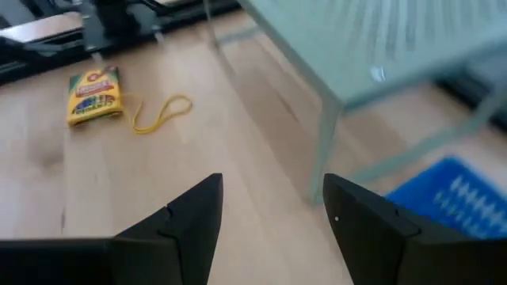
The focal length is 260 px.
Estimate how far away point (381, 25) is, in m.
0.173
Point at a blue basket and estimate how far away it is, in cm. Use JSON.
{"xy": [447, 194], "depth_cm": 23.3}
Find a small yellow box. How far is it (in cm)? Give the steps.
Position in the image: (93, 88)
Opposite edges: (69, 100), (119, 90)
Size in the image = sqrt((119 - 69)^2 + (100 - 90)^2) = 51 px
Physical size: about 7.3 cm
Distance = focal length * physical size / size in the image = 260 * 7.3 / 51 = 37.2 cm
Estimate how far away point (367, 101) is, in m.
0.144
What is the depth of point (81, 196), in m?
0.288
